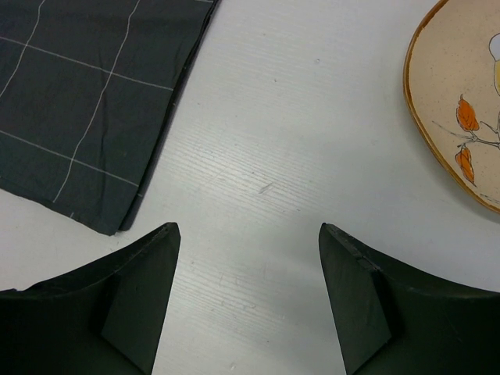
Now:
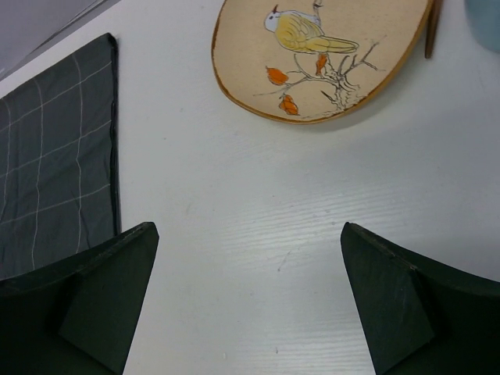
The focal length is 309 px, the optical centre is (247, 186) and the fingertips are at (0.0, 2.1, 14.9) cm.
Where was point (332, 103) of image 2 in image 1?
out of view
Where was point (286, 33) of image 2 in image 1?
out of view
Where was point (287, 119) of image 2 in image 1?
[462, 182]
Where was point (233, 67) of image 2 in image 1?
[427, 67]
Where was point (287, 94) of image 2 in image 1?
[467, 148]
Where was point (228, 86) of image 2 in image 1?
[412, 88]
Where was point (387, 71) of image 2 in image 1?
out of view
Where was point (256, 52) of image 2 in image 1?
[460, 68]
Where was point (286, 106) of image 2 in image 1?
[462, 163]
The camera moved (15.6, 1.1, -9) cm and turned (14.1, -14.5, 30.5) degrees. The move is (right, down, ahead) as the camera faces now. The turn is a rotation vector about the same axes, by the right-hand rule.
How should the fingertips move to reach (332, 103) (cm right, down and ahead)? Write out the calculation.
Same point in image 1: out of view, so can't triangulate
Depth by eye: about 25.9 cm
Right of the camera = (x - centre x) * depth / focal length = (332 - 247) * 25.9 / 309 = 7.1 cm
Down from the camera = (y - centre y) * depth / focal length = (103 - 186) * 25.9 / 309 = -7.0 cm
From the fingertips = (right, down, depth) - fingertips = (7.1, -7.0, 25.9) - (0.0, 2.1, 14.9) = (7.1, -9.1, 11.0) cm
Between the fingers? no
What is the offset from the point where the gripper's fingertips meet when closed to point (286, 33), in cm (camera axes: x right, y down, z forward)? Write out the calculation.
Same point in image 1: out of view, so can't triangulate
Depth by eye: about 29.8 cm
Right of the camera = (x - centre x) * depth / focal length = (286 - 247) * 29.8 / 309 = 3.8 cm
Down from the camera = (y - centre y) * depth / focal length = (33 - 186) * 29.8 / 309 = -14.8 cm
From the fingertips = (right, down, depth) - fingertips = (3.8, -14.8, 29.8) - (0.0, 2.1, 14.9) = (3.8, -16.9, 14.9) cm
Between the fingers? no
